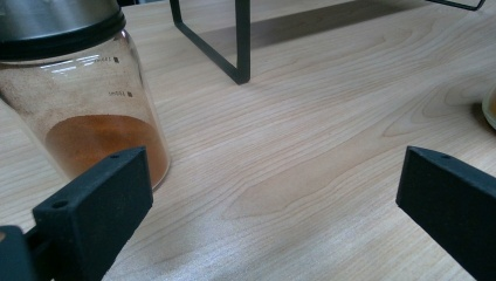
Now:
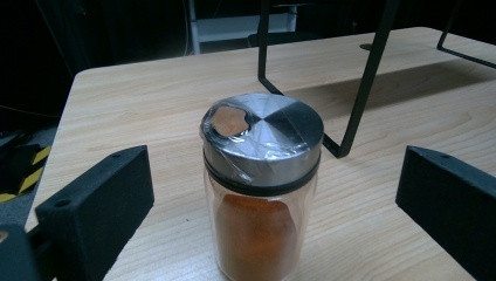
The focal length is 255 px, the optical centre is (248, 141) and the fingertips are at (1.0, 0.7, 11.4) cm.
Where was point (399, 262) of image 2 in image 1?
[276, 167]
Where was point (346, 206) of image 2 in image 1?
[236, 125]
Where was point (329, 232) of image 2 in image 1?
[210, 149]
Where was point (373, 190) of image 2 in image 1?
[269, 108]
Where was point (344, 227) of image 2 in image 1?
[227, 143]
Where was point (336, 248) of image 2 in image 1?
[213, 162]
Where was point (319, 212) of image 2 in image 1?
[204, 133]
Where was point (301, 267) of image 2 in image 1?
[169, 183]
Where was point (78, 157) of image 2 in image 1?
out of view
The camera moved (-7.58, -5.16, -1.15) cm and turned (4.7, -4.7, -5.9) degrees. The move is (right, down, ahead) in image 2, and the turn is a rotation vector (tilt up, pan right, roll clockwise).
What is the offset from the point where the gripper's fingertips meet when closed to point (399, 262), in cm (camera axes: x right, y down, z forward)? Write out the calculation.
In image 1: (276, 167)
Lens distortion: small
Without the rotation = (276, 167) rotated by (-4.7, 4.7, 5.9) degrees = (294, 193)
Shift in x = 294 - 399 = -105 px
Pixels from centre = 294 - 248 = 46 px
Depth = (focal length · move right - pixels from centre · move ahead) / shift = (255 · (-7.58) - 46 · (-1.15)) / (-105) = (-1932.9 - (-52.9)) / (-105) = -1880 / (-105) = 17.9 cm
Right of the camera ≈ 10.8 cm
Down from the camera ≈ 8.6 cm
From the fingertips = (right, down, depth) - fingertips = (10.8, 8.6, 17.9) - (1.0, 0.7, 11.4) = (9.8, 7.9, 6.5) cm
Between the fingers? no
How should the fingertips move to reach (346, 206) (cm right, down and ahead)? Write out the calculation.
In image 1: (236, 125)
Lens distortion: small
Without the rotation = (236, 125) rotated by (-4.7, 4.7, 5.9) degrees = (258, 146)
Shift in x = 258 - 346 = -88 px
Pixels from centre = 258 - 248 = 10 px
Depth = (focal length · move right - pixels from centre · move ahead) / shift = (255 · (-7.58) - 10 · (-1.15)) / (-88) = (-1932.9 - (-11.5)) / (-88) = -1921.4 / (-88) = 21.8 cm
Right of the camera = (x - centre x) · depth / focal length = (346 - 248) · 21.8 / 255 = 8.4 cm
Down from the camera = (y - centre y) · depth / focal length = (206 - 141) · 21.8 / 255 = 5.6 cm
From the fingertips = (right, down, depth) - fingertips = (8.4, 5.6, 21.8) - (1.0, 0.7, 11.4) = (7.4, 4.9, 10.4) cm
Between the fingers? no
